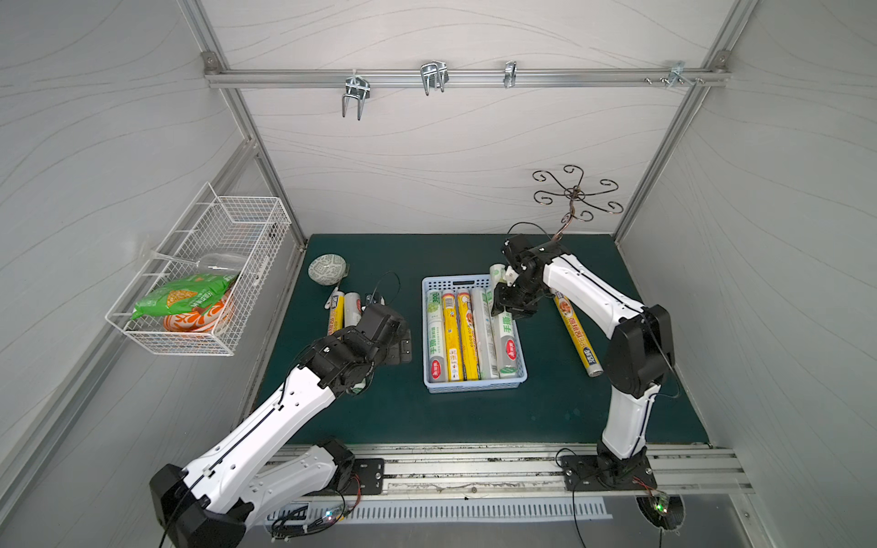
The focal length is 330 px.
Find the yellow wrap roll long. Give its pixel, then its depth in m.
(451, 323), 0.963 m
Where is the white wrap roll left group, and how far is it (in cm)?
(480, 310), 98.1 cm
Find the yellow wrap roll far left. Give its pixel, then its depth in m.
(337, 299), 1.013 m
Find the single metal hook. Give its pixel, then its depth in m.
(509, 81), 0.797 m
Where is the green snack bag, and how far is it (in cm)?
(194, 291), 55.9 cm
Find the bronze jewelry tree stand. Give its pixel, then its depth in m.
(574, 193), 0.904 m
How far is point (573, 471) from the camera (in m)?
0.75
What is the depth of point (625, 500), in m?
0.72
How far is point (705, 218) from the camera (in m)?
0.87
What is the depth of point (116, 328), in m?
0.54
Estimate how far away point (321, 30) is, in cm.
77.2
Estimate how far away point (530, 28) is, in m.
0.77
